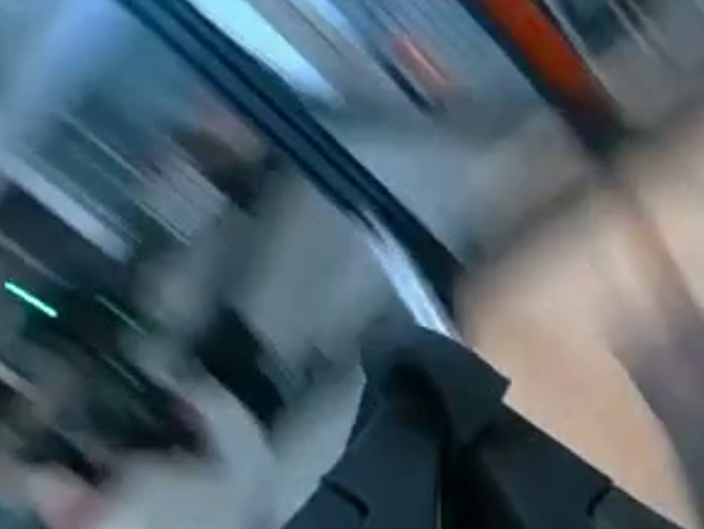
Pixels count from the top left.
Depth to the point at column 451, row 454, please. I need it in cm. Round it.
9 cm
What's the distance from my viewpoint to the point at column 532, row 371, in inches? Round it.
23 in
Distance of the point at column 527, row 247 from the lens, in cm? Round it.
73 cm
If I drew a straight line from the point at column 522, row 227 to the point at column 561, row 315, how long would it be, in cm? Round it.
15 cm
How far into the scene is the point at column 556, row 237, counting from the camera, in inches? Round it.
27 in
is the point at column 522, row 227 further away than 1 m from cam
no
